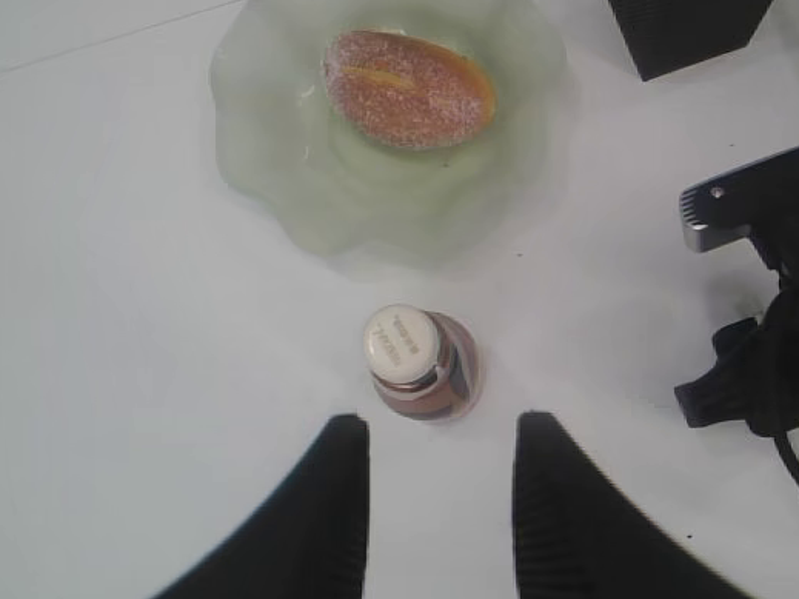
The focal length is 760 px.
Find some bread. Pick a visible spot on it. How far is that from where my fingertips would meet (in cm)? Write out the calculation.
Where the fingertips would meet: at (439, 468), depth ≈ 12.0 cm
Bread: at (413, 94), depth ≈ 44.9 cm
Ahead = object depth − fingertip depth = 44.9 − 12.0 = 32.9 cm
Right of the fingertips ≈ -1.0 cm
Down from the fingertips ≈ -13.5 cm
Distance = √(ahead² + right² + down²) = √(32.9² + (-1.0)² + (-13.5)²) = 35.6 cm
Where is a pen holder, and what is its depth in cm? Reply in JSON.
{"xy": [679, 23], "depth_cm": 43.7}
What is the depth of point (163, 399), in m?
0.487
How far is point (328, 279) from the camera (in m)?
0.492
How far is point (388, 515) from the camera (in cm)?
45.4
